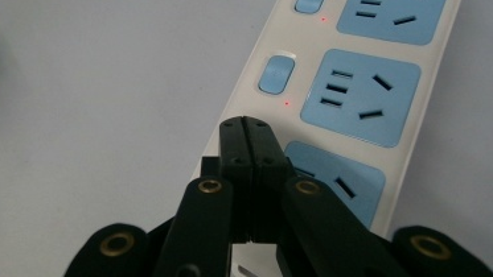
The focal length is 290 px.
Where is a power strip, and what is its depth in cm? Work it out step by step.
Position in the image: (356, 85)
Edges: (255, 43), (428, 98)
Span in pixels = √((428 - 255)² + (98 - 43)²) = 182 px
Real span ≈ 7.0 cm
Depth = focal length · real span / span in pixels = 290 · 7.0 / 182 = 11.2 cm
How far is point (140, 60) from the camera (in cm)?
19.5
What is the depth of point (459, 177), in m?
0.111
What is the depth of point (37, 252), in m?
0.169
